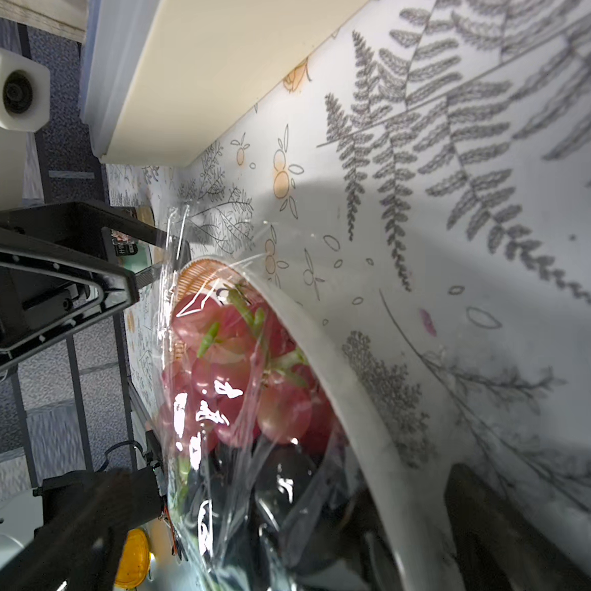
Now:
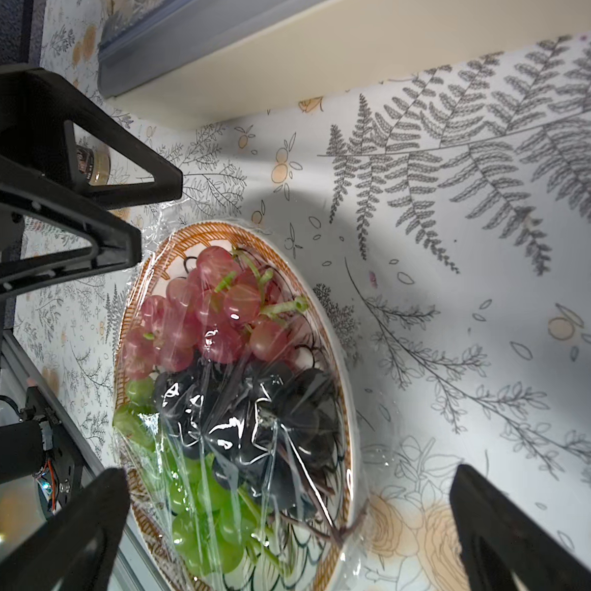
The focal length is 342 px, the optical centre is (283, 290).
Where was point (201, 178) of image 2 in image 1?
[215, 212]
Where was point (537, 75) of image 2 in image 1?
out of view
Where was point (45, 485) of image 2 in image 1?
[170, 526]
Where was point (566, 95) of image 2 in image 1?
out of view
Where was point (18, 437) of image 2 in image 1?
[136, 485]
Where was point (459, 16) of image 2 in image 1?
out of view
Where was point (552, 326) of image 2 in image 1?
out of view
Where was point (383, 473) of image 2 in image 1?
out of view
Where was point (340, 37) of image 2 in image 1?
out of view
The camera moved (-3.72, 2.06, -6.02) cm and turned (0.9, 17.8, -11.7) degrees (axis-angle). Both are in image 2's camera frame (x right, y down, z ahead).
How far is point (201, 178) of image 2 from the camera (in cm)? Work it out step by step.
In image 1: (215, 212)
Lens distortion: small, but non-square pixels can throw off triangulation
Estimated depth ≈ 26.2 cm
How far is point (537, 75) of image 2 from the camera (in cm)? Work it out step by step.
In image 1: out of view, so can't triangulate
Estimated depth ≈ 13.0 cm
